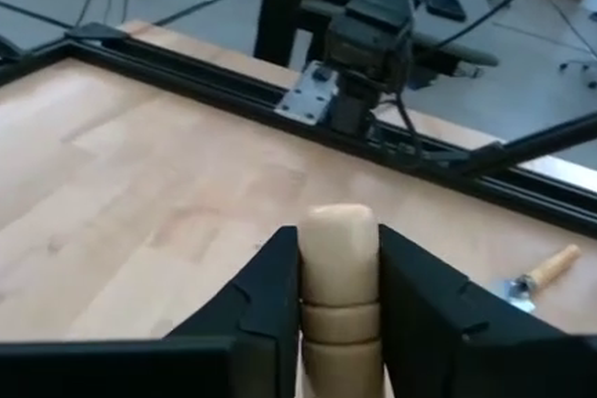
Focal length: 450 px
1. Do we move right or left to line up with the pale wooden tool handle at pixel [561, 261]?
The pale wooden tool handle at pixel [561, 261]? right.
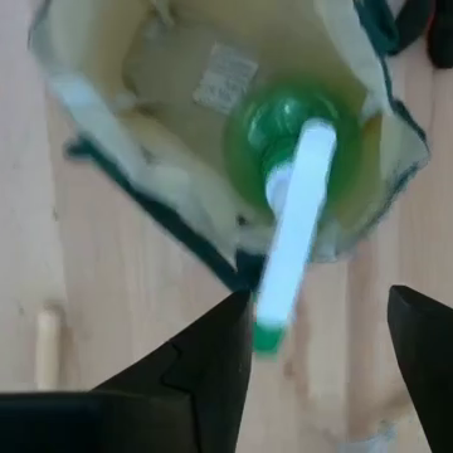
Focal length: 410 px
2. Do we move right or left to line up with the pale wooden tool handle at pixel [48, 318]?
The pale wooden tool handle at pixel [48, 318]? left.
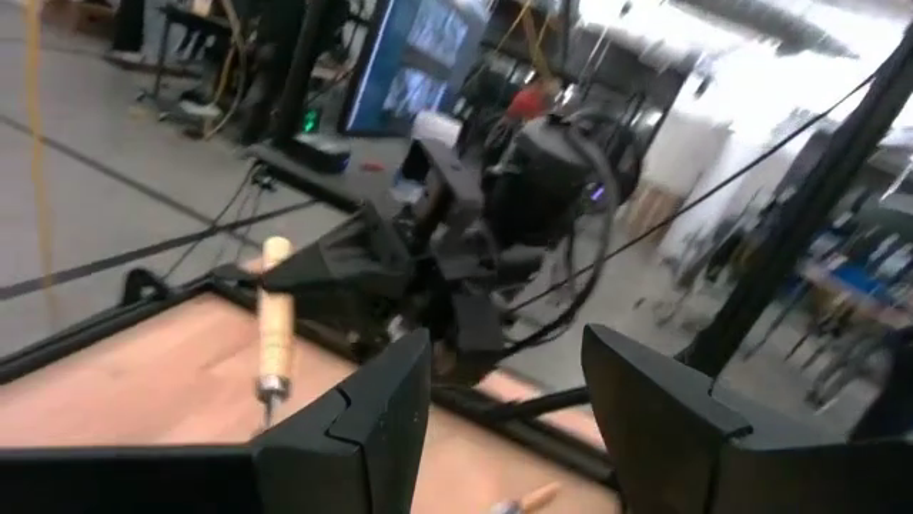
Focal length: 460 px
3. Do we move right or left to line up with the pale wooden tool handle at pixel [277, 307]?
The pale wooden tool handle at pixel [277, 307]? left.
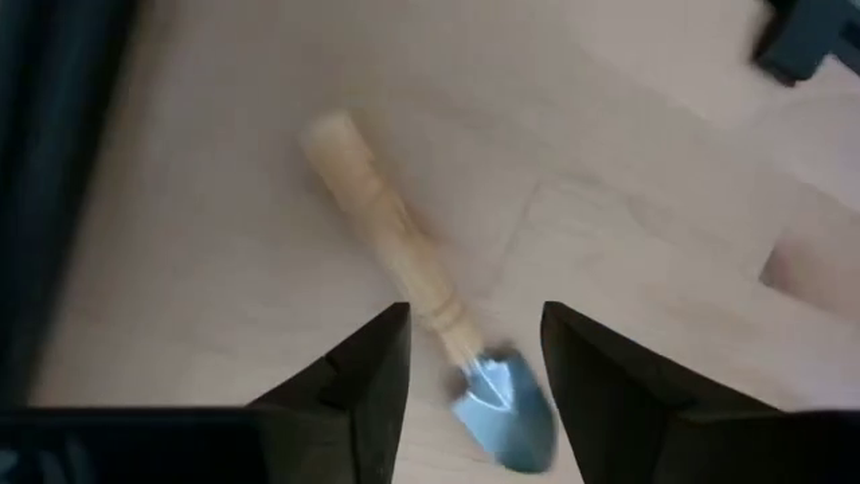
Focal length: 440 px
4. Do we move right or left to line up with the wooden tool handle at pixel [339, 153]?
The wooden tool handle at pixel [339, 153]? left.
